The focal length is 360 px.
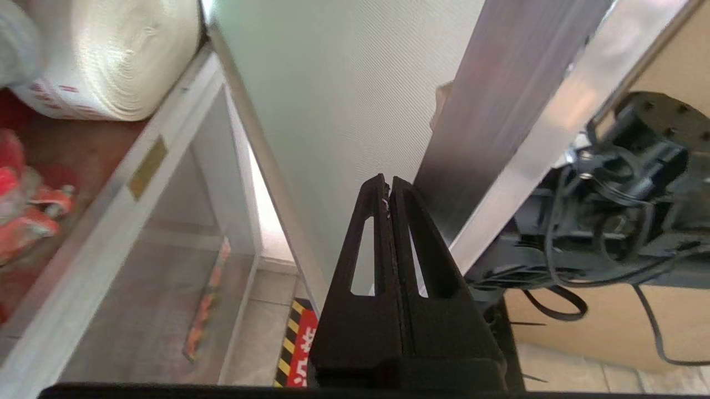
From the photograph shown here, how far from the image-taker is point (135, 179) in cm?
43.4

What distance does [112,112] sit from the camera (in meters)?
0.427

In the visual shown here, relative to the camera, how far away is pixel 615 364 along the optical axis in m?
1.442

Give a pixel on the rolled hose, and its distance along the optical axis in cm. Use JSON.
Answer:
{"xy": [111, 55], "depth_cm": 42.1}

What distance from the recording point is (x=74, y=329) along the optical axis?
357 mm

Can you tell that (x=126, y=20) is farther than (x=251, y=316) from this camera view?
No

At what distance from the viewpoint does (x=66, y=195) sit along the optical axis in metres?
0.372

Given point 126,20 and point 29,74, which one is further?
point 126,20

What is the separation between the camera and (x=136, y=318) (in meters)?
0.476

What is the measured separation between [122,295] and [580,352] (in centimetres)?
161.3

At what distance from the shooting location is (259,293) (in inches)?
53.19

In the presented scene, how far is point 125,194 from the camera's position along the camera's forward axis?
41.9 centimetres

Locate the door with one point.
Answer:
[344,100]

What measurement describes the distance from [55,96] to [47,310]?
229 mm

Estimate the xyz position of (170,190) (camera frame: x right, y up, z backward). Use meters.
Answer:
(-0.266, 0.014, -0.519)

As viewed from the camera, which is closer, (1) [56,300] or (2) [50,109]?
(1) [56,300]

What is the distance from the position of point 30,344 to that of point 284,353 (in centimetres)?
102.6

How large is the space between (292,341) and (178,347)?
679 mm

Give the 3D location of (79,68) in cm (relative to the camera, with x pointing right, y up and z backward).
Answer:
(-29.2, 14.0, -38.0)
